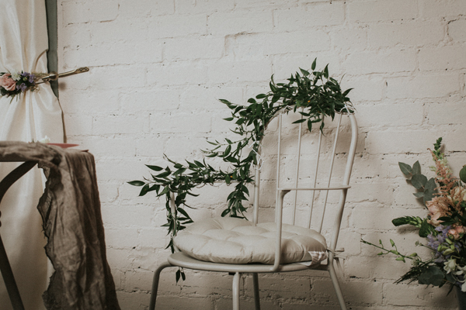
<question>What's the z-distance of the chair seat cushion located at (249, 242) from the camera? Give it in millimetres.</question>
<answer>The camera is 1192 millimetres from the chair seat cushion located at (249, 242).</answer>
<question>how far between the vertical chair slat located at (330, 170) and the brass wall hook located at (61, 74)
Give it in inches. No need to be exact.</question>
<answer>My estimate is 39 inches.</answer>
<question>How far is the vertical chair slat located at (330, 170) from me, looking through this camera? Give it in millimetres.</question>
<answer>About 1421 millimetres from the camera.</answer>
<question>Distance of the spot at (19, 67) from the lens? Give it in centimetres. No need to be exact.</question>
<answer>170 centimetres.</answer>
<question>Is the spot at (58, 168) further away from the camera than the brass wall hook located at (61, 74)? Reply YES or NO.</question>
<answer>NO</answer>
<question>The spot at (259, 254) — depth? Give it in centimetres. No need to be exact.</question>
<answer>I'd say 115 centimetres.</answer>
